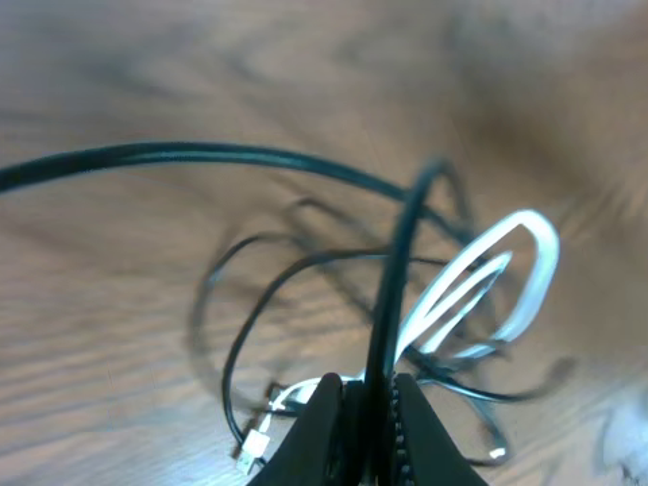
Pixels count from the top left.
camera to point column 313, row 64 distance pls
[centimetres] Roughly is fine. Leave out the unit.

40

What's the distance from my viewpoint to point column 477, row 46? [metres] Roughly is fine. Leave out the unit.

0.48

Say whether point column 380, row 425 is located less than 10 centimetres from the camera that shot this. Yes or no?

yes

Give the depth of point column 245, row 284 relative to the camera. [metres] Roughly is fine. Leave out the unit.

0.34

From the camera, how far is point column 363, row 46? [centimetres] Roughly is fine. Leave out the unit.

42

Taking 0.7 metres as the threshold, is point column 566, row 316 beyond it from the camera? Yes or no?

no

